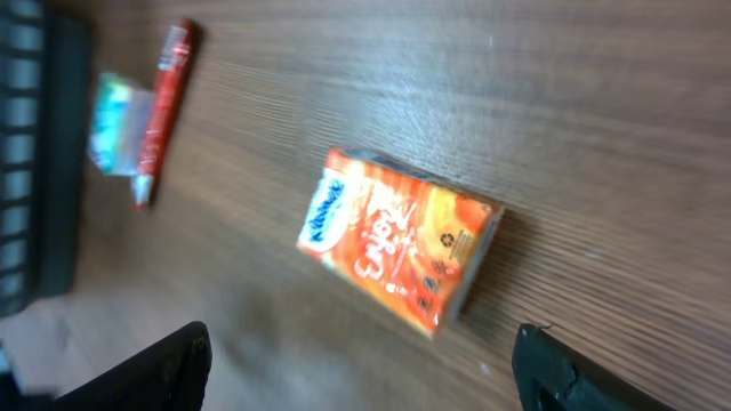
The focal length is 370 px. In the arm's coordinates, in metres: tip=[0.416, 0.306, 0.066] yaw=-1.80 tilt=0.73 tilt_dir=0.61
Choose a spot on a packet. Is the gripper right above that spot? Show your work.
Packet: at (396, 232)
Spot straight below the gripper: (431, 306)
Gap right in the image ≈ -0.012 m
Gap up in the image ≈ 0.026 m
Image right, in the arm's axes = (cos(yaw), sin(yaw)) = (cos(-1.80), sin(-1.80)) = (-0.227, -0.974)
Image up, in the arm's axes = (-sin(yaw), cos(yaw)) = (0.974, -0.227)
Move = gap right · image right + gap up · image up = -0.012 · (-0.227, -0.974) + 0.026 · (0.974, -0.227) = (0.028, 0.006) m
Target = tip + move = (0.416, 0.306) + (0.028, 0.006) = (0.444, 0.312) m
Length of the move = √(0.028² + 0.006²) = 0.029 m
Lined up (within 0.02 m)? 0.029 ≥ 0.02, so no
